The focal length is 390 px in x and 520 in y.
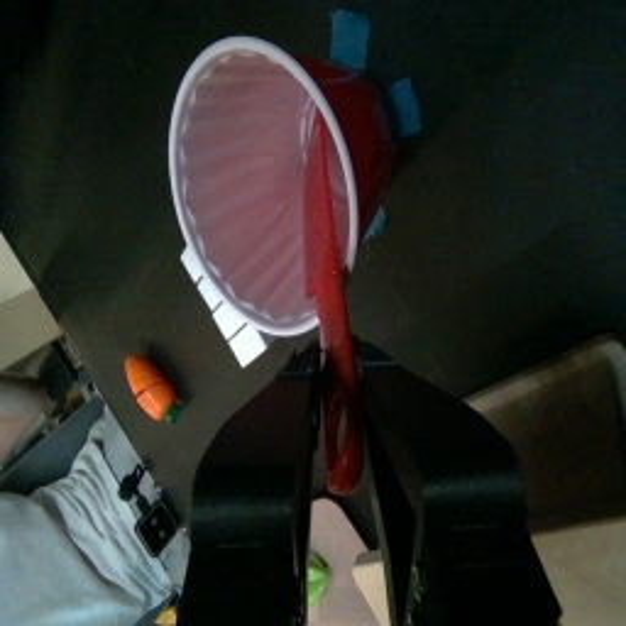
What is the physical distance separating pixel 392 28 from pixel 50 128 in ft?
1.28

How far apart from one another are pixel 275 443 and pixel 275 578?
2.0 centimetres

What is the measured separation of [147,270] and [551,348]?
375mm

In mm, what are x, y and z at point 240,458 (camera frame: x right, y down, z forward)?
(-15, 22, 77)

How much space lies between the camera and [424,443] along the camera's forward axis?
79 mm

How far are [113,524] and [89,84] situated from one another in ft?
2.64

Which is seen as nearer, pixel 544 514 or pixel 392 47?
pixel 544 514

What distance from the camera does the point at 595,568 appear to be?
5.96 inches

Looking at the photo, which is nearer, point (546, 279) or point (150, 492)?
point (546, 279)

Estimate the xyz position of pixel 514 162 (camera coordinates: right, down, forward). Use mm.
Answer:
(114, -64, 218)

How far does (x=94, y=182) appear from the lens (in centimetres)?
41.0

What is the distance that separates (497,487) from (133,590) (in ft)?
3.55

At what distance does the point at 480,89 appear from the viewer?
215 mm

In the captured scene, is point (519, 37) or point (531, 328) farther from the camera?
point (531, 328)

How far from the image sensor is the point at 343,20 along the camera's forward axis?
0.763ft

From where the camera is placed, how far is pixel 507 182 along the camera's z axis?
22.3cm

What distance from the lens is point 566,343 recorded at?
235 mm

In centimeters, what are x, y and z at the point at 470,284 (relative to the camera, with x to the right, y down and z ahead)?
(10.2, -1.3, 25.2)

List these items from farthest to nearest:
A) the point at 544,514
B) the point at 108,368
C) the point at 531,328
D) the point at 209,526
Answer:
the point at 108,368 → the point at 531,328 → the point at 544,514 → the point at 209,526

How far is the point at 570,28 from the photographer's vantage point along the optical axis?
7.40 inches

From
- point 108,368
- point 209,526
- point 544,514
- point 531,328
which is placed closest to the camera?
point 209,526

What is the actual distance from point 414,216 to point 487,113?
63 mm

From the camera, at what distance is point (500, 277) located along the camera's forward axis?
241 mm
